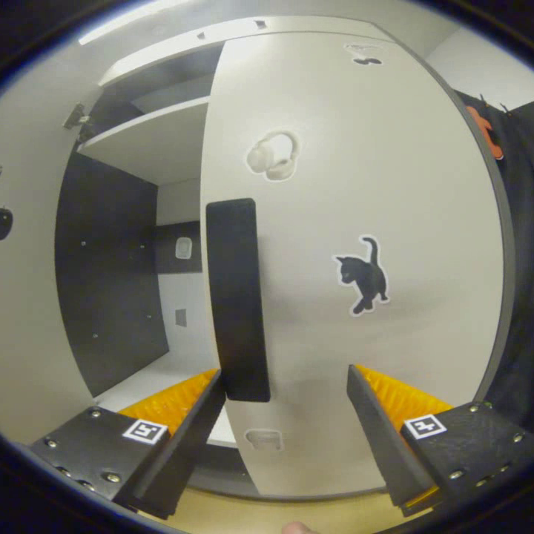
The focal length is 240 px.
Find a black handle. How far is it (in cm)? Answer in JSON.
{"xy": [237, 297], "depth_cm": 13.3}
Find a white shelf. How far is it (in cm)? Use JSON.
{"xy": [148, 141], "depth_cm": 27.9}
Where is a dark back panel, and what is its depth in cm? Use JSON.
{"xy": [111, 282], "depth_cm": 33.6}
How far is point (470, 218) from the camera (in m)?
0.148
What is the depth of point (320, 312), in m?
0.162
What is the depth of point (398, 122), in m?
0.149
